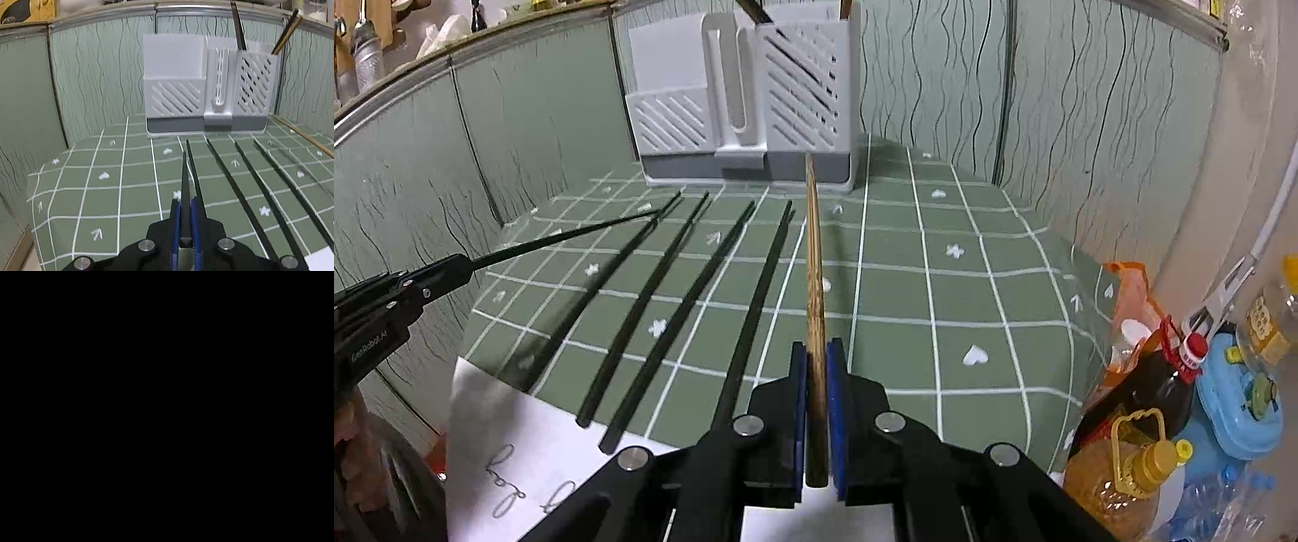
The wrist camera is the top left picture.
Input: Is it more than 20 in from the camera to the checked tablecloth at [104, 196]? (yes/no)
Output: No.
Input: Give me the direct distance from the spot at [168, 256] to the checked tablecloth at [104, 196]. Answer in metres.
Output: 0.196
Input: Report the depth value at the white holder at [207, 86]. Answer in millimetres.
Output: 343
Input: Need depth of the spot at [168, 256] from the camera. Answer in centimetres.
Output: 6.7
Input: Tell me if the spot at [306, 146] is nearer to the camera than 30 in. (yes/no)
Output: Yes.
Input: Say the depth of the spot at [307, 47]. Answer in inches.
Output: 22.0
